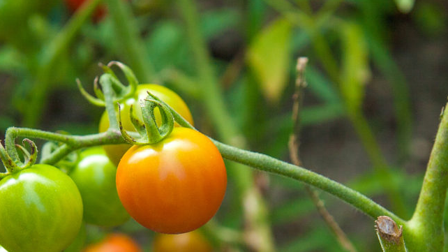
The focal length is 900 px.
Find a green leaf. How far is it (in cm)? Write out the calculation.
Pixel: (354, 63)
Edge pixels: (353, 22), (354, 109)
Size in the image = √((354 - 353)² + (109 - 22)²) = 87 px
True size ≈ 4.1 cm
Distance from the camera = focal length · true size / size in the image = 900 · 4.1 / 87 = 42.4 cm
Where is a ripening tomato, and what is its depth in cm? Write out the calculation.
Pixel: (172, 181)
Edge pixels: (122, 202), (222, 163)
Size in the image = √((222 - 122)² + (202 - 163)²) = 107 px
True size ≈ 2.8 cm
Distance from the camera = focal length · true size / size in the image = 900 · 2.8 / 107 = 23.6 cm
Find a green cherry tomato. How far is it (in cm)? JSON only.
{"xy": [35, 212], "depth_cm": 23.2}
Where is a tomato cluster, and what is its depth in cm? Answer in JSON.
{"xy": [59, 241], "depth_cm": 24.0}
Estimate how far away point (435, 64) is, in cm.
61.8
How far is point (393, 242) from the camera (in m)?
0.233
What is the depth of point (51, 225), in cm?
23.6
